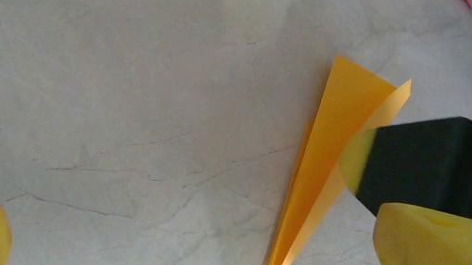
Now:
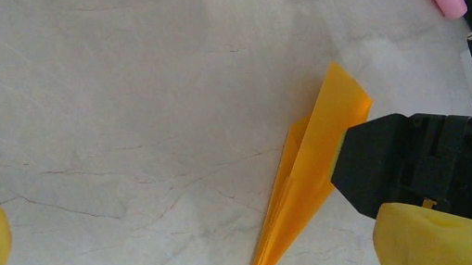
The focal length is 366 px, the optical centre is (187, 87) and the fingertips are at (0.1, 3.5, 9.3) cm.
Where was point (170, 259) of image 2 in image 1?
[181, 260]
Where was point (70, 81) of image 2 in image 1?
[80, 73]
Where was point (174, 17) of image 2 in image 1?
[189, 6]
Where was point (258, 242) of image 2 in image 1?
[270, 242]
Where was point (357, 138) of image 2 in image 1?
[389, 138]
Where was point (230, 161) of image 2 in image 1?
[244, 158]
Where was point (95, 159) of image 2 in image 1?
[105, 156]
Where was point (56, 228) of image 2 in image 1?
[64, 227]
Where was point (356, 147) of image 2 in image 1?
[388, 148]
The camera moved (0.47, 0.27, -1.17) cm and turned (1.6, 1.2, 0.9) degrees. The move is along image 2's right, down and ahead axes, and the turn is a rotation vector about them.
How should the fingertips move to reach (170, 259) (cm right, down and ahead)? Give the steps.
Match in image 1: (181, 260)
Lens distortion: small
With the camera's turn undone = (181, 260) rotated by (-1.6, -1.2, -0.9) degrees = (176, 273)
Parallax in y = 273 - 259 = 14 px
Pixels from centre = 273 - 87 = 186 px
Depth = (focal length · move down - pixels from centre · move ahead) / parallax = (366 · 0.27 - 186 · (-1.17)) / 14 = (98.82 - (-217.62)) / 14 = 316.44 / 14 = 22.6 cm
Right of the camera ≈ -1.1 cm
Down from the camera ≈ 10.8 cm
Offset = (right, down, depth) - fingertips = (-1.1, 10.8, 22.6) - (0.1, 3.5, 9.3) = (-1.2, 7.3, 13.3) cm
Between the fingers? no
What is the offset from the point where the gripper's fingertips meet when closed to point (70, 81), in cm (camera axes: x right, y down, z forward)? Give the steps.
Match in image 1: (80, 73)
Lens distortion: small
With the camera's turn undone = (80, 73) rotated by (-1.6, -1.2, -0.9) degrees = (72, 85)
Parallax in y = 85 - 81 = 4 px, too small to triangulate
Estimated depth ≈ 21.8 cm
Right of the camera = (x - centre x) · depth / focal length = (70 - 187) · 21.8 / 366 = -7.0 cm
Down from the camera = (y - centre y) · depth / focal length = (81 - 87) · 21.8 / 366 = -0.4 cm
Offset = (right, down, depth) - fingertips = (-7.0, -0.4, 21.8) - (0.1, 3.5, 9.3) = (-7.1, -3.9, 12.5) cm
Between the fingers? no
